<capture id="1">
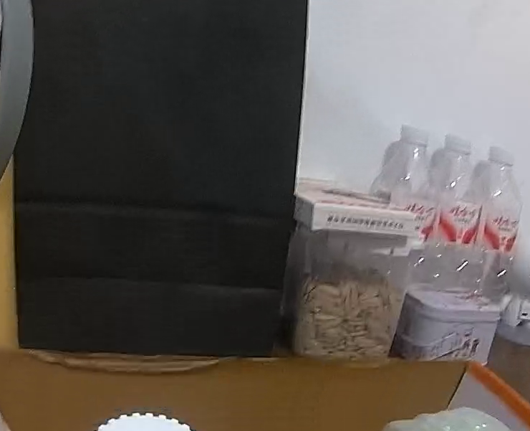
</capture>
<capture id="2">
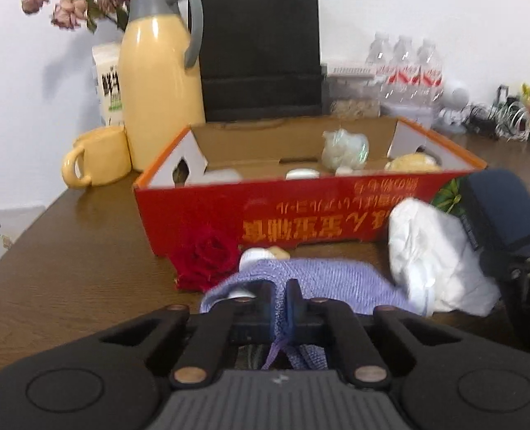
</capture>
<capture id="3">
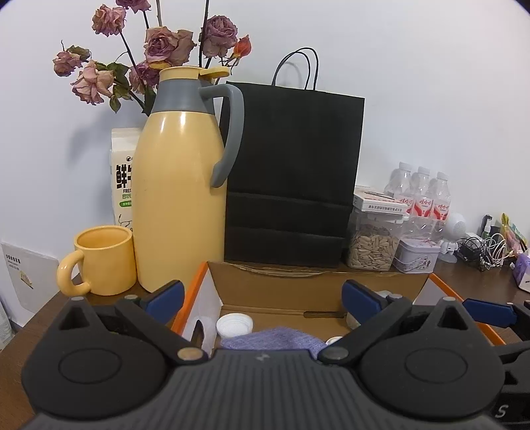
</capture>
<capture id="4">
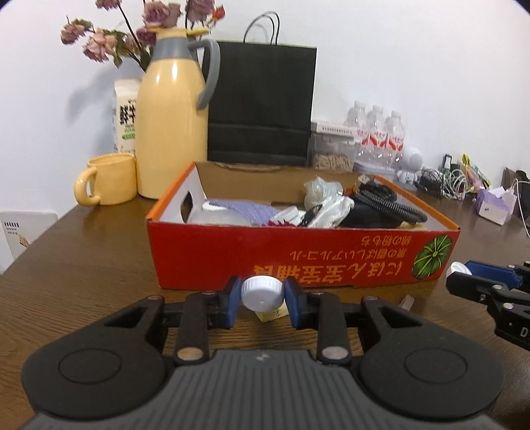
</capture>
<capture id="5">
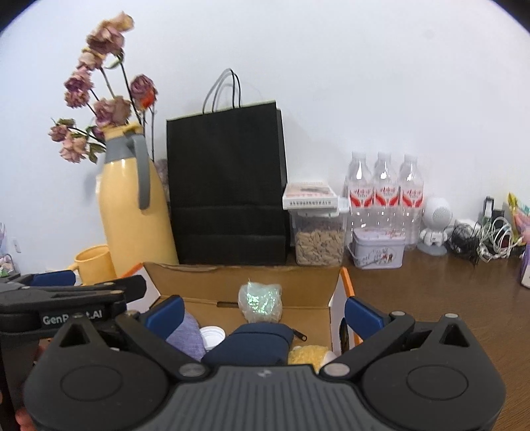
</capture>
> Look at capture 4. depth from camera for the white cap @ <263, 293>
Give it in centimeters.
13.6
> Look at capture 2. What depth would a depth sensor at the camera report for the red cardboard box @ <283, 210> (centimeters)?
25.1
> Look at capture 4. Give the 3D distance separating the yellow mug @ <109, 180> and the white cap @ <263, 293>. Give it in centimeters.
36.7
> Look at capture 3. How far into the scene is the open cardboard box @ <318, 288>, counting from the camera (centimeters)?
30.8
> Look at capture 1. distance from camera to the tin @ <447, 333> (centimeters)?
50.4
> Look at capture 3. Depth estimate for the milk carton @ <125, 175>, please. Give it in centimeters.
35.7
